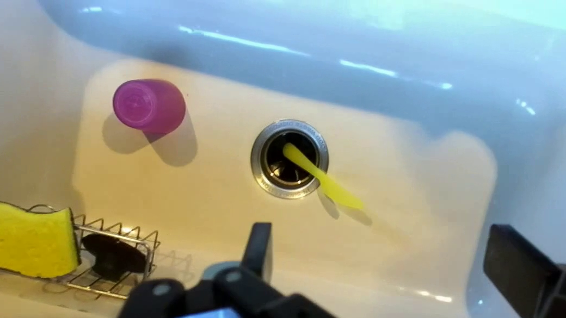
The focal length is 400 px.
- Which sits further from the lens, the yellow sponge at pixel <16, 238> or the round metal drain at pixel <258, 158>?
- the round metal drain
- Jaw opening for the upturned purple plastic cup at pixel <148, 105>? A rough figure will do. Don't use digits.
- ninety-eight millimetres
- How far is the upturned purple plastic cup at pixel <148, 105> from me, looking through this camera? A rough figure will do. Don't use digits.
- four hundred seventy-seven millimetres
